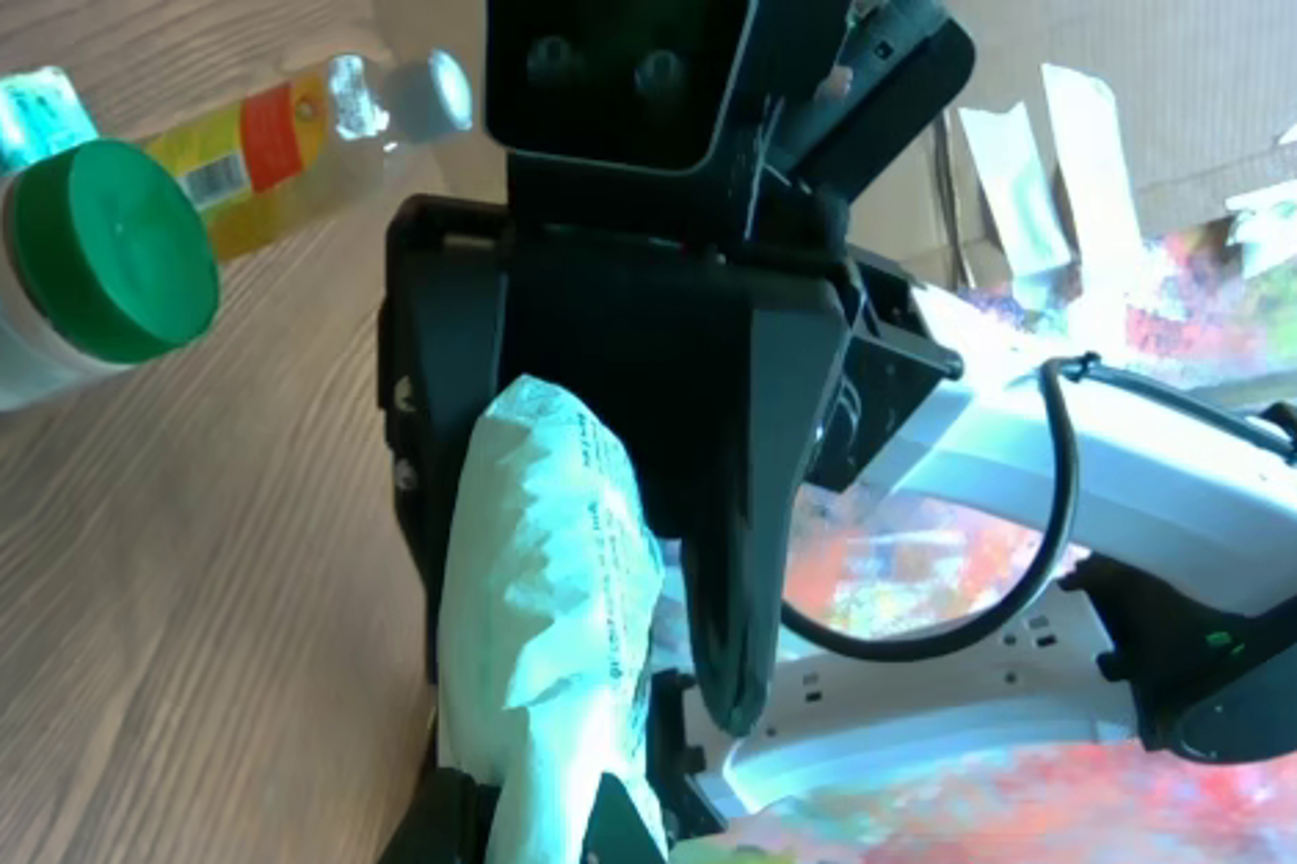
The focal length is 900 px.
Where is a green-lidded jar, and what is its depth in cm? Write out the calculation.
Pixel: (53, 288)
Endpoints: (2, 179), (83, 382)
Span in pixels = √((83 - 2)² + (382 - 179)²) = 219 px
Real span ≈ 6.2 cm
Distance = focal length × real span / span in pixels = 900 × 6.2 / 219 = 25.5 cm
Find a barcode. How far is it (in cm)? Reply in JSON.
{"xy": [213, 180], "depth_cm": 36.0}
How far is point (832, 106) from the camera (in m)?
0.23
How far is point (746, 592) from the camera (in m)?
0.14
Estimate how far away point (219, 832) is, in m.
0.36
